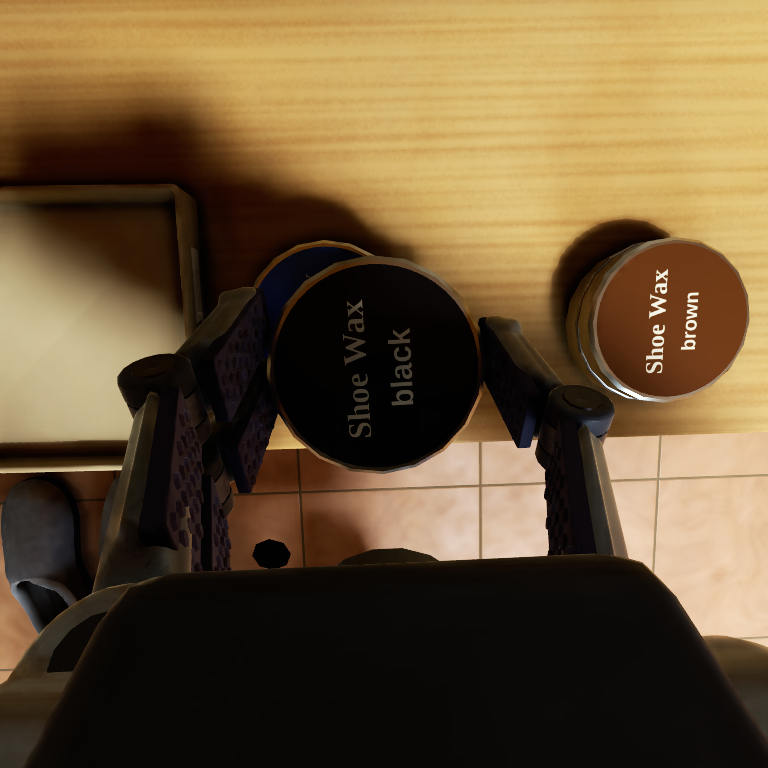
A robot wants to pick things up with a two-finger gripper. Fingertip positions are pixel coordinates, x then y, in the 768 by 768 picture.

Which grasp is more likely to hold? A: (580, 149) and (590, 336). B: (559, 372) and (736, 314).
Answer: B

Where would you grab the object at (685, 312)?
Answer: [[641, 415], [643, 225]]

